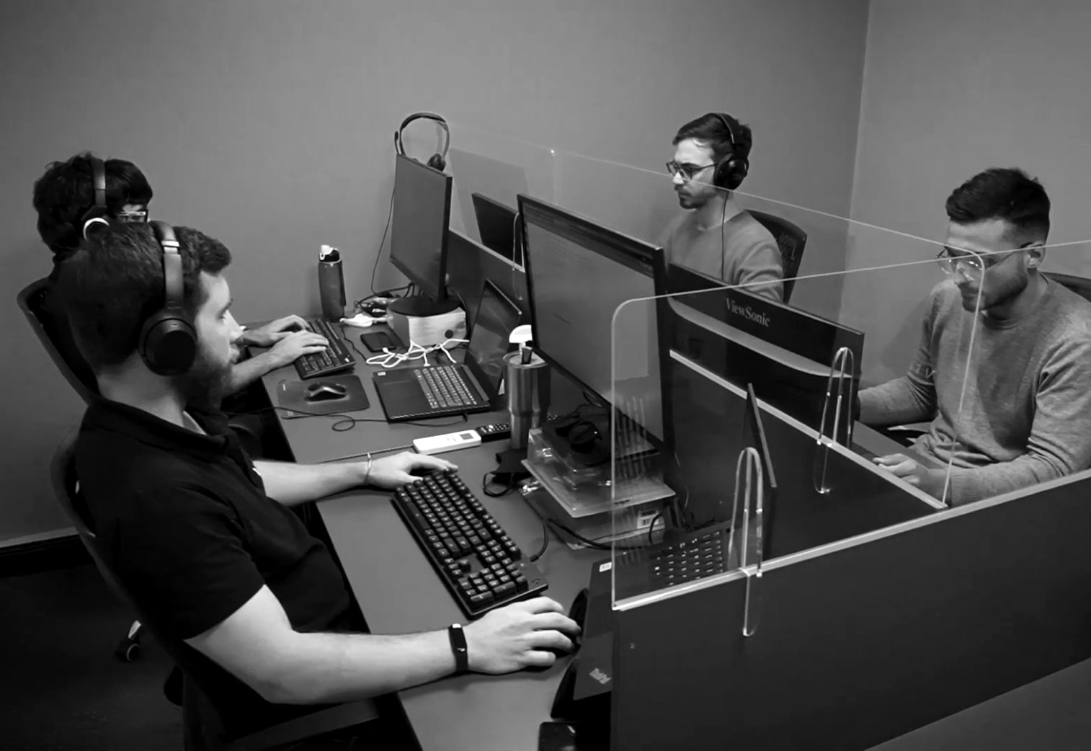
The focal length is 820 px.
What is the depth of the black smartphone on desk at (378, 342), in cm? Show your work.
Edge pixels: (362, 344), (398, 339)
Actual span ≈ 10.9 cm
Span in the image = √((398 - 362)² + (344 - 339)²) = 36 px
Distance from the camera = focal length · actual span / span in the image = 820 · 10.9 / 36 = 248.3 cm
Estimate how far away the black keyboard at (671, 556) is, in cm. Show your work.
Edge pixels: (613, 577), (728, 547)
Actual span ≈ 13.5 cm
Span in the image = √((728 - 613)² + (577 - 547)²) = 119 px
Distance from the camera = focal length · actual span / span in the image = 820 · 13.5 / 119 = 93.0 cm
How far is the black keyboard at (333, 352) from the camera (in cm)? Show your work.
Edge pixels: (294, 362), (355, 362)
Actual span ≈ 16.9 cm
Span in the image = 355 - 294 = 61 px
Distance from the camera = focal length · actual span / span in the image = 820 · 16.9 / 61 = 227.2 cm
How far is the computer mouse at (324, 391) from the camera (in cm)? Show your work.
Edge pixels: (306, 393), (346, 389)
Actual span ≈ 10.2 cm
Span in the image = √((346 - 306)² + (393 - 389)²) = 40 px
Distance from the camera = focal length · actual span / span in the image = 820 · 10.2 / 40 = 209.1 cm
